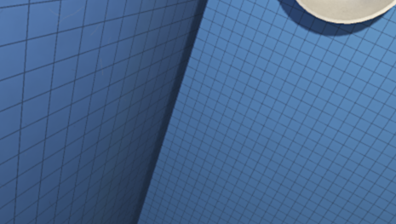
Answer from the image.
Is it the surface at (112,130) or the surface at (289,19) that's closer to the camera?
The surface at (289,19)
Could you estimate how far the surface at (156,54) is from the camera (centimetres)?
Approx. 55.9 cm
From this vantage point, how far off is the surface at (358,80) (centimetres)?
Approx. 38.0 cm
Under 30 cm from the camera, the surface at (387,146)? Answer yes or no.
No
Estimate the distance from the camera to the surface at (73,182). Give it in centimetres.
Approx. 53.2 cm
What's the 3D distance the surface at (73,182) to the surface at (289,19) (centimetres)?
Approx. 38.4 cm
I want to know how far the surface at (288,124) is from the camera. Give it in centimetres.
Approx. 44.3 cm
